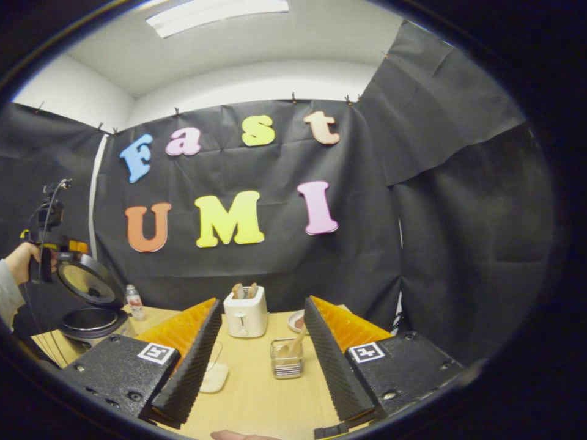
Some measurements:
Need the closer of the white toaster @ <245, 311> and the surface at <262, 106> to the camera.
the white toaster @ <245, 311>
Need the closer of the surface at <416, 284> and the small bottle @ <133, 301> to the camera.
the small bottle @ <133, 301>
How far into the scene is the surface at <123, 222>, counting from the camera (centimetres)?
78.3 centimetres
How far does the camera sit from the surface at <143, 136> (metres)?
0.874 metres
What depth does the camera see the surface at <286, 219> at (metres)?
1.005 metres
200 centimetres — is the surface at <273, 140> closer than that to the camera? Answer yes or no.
yes
